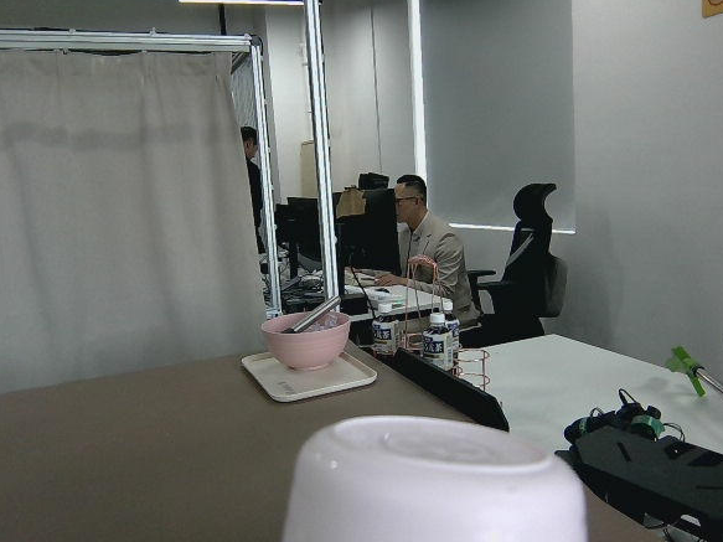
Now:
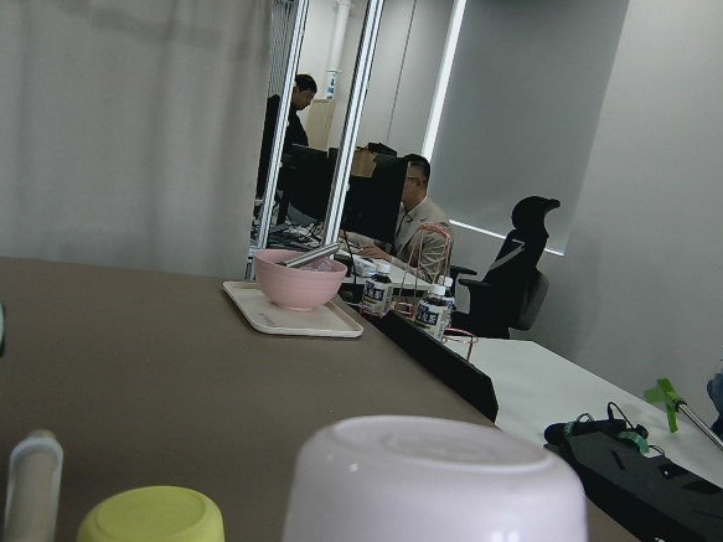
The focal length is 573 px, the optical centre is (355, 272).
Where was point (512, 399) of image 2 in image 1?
[535, 403]
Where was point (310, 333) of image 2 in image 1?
[327, 390]
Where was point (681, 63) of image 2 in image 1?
[636, 22]
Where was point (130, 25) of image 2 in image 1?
[107, 140]
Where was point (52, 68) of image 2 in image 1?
[48, 199]
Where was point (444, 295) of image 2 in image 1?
[446, 321]
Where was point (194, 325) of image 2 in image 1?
[219, 412]
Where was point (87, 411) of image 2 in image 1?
[132, 525]
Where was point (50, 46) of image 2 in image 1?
[41, 179]
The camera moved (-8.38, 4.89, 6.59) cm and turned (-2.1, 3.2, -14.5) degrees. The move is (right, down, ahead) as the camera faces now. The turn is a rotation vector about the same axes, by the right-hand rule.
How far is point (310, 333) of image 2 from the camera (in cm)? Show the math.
Same point in image 1: (327, 390)
Lens distortion: small
Corrected for the turn = (327, 390) rotated by (2.1, -3.2, 14.5) degrees = (269, 354)
Parallax in x = 269 - 310 = -41 px
Pixels from centre = 269 - 355 = -86 px
Depth = (focal length × move right - pixels from centre × move ahead) / parallax = (573 × (-8.38) - (-86) × 6.59) / (-41) = (-4801.74 - (-566.74)) / (-41) = -4235 / (-41) = 103.3 cm
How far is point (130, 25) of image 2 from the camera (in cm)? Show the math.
Same point in image 1: (107, 140)
Lens distortion: small
Corrected for the turn = (107, 140) rotated by (2.1, -3.2, 14.5) degrees = (111, 50)
Parallax in y = 50 - 25 = 25 px
Pixels from centre = 50 - 272 = -222 px
Depth = (focal length × move down - pixels from centre × move ahead) / parallax = (573 × 4.89 - (-222) × 6.59) / 25 = (2801.97 - (-1462.98)) / 25 = 4264.95 / 25 = 170.6 cm
